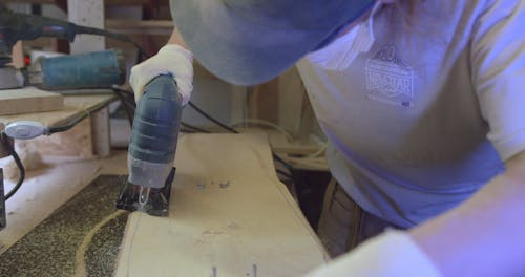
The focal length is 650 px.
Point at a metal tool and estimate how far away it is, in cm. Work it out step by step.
Location: (152, 148)
Edge pixels: (143, 211), (165, 76)
Size in pixels = √((165 − 143)² + (211 − 76)²) = 137 px
True size ≈ 18.6 cm
Depth = focal length × true size ÷ size in pixels = 650 × 18.6 ÷ 137 = 88.2 cm
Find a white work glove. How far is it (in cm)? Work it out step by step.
Location: (165, 66)
Edge pixels: (129, 78), (192, 65)
Size in pixels = √((192 − 129)² + (78 − 65)²) = 64 px
True size ≈ 9.7 cm
Depth = focal length × true size ÷ size in pixels = 650 × 9.7 ÷ 64 = 98.5 cm
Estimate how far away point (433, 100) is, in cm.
86.4
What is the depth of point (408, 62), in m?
0.849
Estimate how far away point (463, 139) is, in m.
0.889
